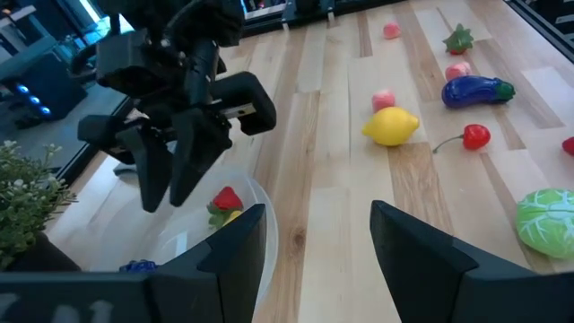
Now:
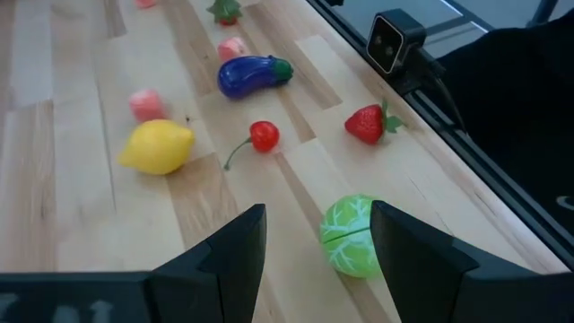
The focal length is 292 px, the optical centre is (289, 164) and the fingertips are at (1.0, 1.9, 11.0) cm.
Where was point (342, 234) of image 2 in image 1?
[541, 210]
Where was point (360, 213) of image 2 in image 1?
[565, 199]
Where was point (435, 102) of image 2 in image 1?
out of view
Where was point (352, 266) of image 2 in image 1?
[545, 237]
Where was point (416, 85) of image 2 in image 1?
out of view
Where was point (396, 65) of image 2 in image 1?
out of view
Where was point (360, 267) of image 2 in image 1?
[553, 240]
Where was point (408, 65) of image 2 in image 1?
out of view
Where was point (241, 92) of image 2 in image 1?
[461, 103]
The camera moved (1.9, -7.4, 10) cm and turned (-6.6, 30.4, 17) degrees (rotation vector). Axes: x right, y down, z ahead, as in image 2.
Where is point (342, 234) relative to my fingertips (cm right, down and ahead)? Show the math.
Match in image 1: (541, 210)
Lens distortion: small
Without the rotation = (541, 210) rotated by (6.6, -30.4, -17) degrees = (341, 131)
Disparity in y = 131 - 234 = -103 px
Pixels from centre = 131 - 164 = -33 px
Depth = (focal length · move down - pixels from centre · move ahead) / disparity = (292 · (-7.4) - (-33) · 10) / (-103) = (-2160.8 - (-330)) / (-103) = -1830.8 / (-103) = 17.8 cm
Right of the camera = (x - centre x) · depth / focal length = (342 - 289) · 17.8 / 292 = 3.2 cm
Down from the camera = (y - centre y) · depth / focal length = (234 - 164) · 17.8 / 292 = 4.3 cm
From the fingertips = (right, down, depth) - fingertips = (3.2, 4.3, 17.8) - (1.0, 1.9, 11.0) = (2.2, 2.4, 6.8) cm
If I closed now, would that point be between the fingertips? no
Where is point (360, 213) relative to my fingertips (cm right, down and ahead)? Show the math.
Match in image 1: (565, 199)
Lens distortion: small
Without the rotation = (565, 199) rotated by (6.6, -30.4, -17) degrees = (353, 118)
Disparity in y = 118 - 213 = -95 px
Pixels from centre = 118 - 164 = -46 px
Depth = (focal length · move down - pixels from centre · move ahead) / disparity = (292 · (-7.4) - (-46) · 10) / (-95) = (-2160.8 - (-460)) / (-95) = -1700.8 / (-95) = 17.9 cm
Right of the camera = (x - centre x) · depth / focal length = (360 - 289) · 17.9 / 292 = 4.4 cm
Down from the camera = (y - centre y) · depth / focal length = (213 - 164) · 17.9 / 292 = 3.0 cm
From the fingertips = (right, down, depth) - fingertips = (4.4, 3.0, 17.9) - (1.0, 1.9, 11.0) = (3.4, 1.1, 6.9) cm
If I closed now, would that point be between the fingertips? no
